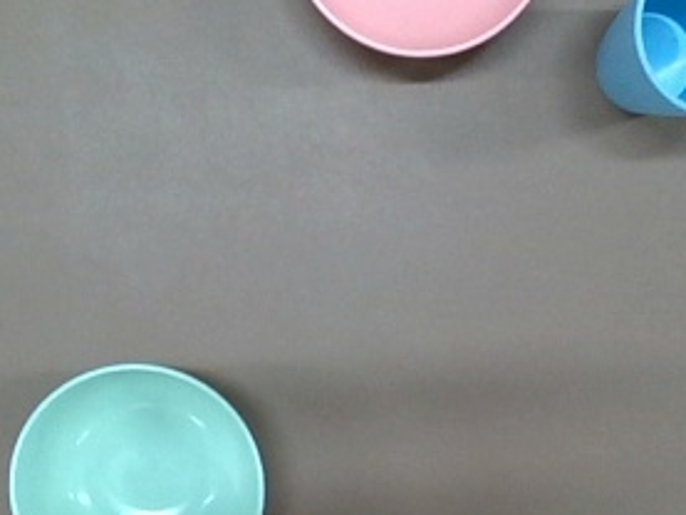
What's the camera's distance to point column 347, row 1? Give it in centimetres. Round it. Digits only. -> 52
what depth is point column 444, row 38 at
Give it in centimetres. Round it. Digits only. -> 51
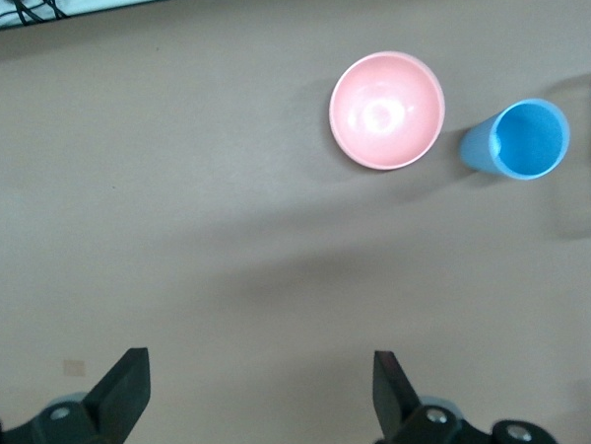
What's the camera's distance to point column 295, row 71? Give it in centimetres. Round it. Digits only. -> 50
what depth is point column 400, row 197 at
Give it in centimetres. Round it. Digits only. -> 52
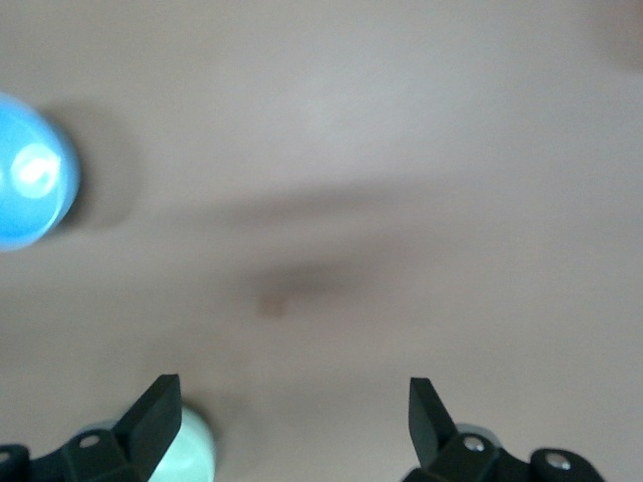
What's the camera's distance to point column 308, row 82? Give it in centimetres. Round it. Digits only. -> 38
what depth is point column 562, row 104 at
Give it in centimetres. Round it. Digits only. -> 38
